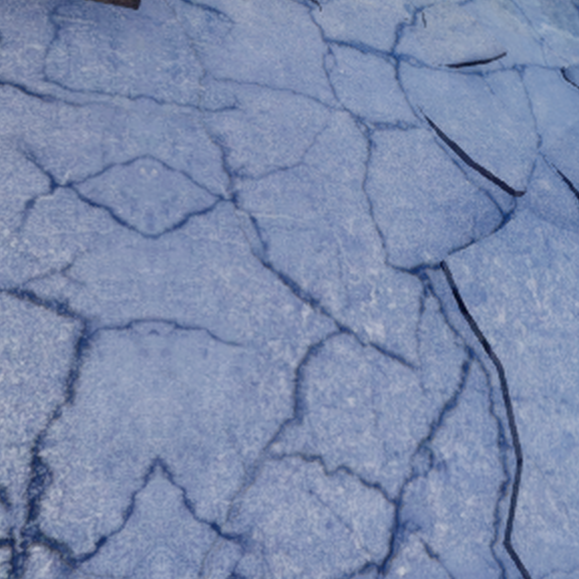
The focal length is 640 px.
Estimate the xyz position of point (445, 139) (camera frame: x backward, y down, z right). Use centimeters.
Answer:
(-323, -78, 82)

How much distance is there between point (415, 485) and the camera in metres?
2.28

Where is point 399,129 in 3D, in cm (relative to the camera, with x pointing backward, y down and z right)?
(-318, -81, 57)

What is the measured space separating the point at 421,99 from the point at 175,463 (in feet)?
7.40

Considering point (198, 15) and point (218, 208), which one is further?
point (198, 15)

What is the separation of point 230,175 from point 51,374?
3.47ft

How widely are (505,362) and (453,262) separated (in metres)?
0.48

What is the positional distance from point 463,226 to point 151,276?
1461 millimetres

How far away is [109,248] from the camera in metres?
2.41

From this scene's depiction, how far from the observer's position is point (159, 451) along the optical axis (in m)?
2.11

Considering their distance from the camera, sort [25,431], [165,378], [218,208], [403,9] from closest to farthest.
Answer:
[25,431]
[165,378]
[218,208]
[403,9]

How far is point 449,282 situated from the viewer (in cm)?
268

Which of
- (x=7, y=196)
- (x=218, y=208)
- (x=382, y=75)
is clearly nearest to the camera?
(x=7, y=196)

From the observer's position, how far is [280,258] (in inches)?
102

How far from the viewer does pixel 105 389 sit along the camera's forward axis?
2165 millimetres

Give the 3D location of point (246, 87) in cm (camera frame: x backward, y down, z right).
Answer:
(-300, -94, -18)

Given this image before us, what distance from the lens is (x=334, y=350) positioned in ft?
8.07

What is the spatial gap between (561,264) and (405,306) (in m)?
0.89

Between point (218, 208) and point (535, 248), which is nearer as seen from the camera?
point (218, 208)

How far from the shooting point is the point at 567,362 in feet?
8.78

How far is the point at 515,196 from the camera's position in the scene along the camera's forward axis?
10.2 ft

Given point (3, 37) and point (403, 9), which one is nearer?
point (3, 37)

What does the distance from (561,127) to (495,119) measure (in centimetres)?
53
